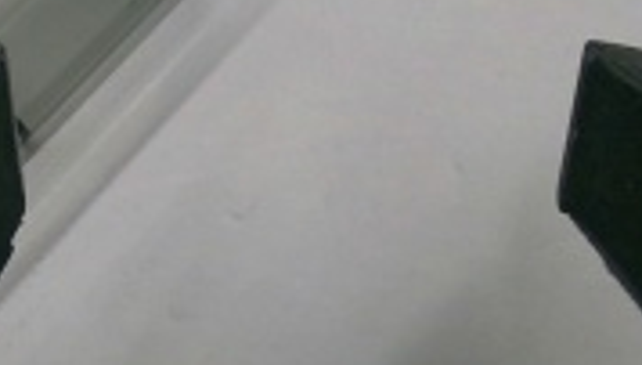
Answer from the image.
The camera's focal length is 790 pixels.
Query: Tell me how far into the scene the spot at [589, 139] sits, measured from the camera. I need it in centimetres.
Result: It's about 10.7 centimetres away.
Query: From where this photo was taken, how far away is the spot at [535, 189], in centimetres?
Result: Close to 14.8 centimetres.
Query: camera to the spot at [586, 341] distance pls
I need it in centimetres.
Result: Its depth is about 13.2 centimetres.
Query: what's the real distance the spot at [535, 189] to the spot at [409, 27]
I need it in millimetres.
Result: Roughly 51 millimetres in a straight line.
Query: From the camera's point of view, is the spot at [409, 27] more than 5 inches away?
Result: Yes
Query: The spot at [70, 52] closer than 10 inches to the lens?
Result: Yes
